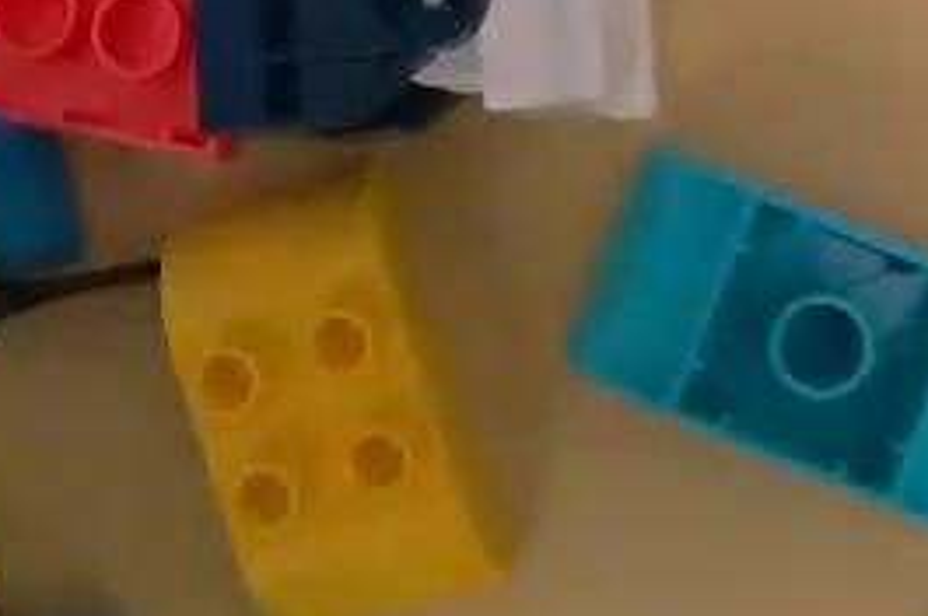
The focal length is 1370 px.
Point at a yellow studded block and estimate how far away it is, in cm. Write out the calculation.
Position in the image: (362, 519)
Edges: (257, 204), (392, 613)
Size in pixels = √((392 − 257)² + (613 − 204)²) = 431 px
Physical size ≈ 6.0 cm
Depth = focal length × physical size / size in pixels = 1370 × 6.0 / 431 = 19.1 cm
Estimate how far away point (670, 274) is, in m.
0.180
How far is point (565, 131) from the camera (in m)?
0.202
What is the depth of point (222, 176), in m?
0.207
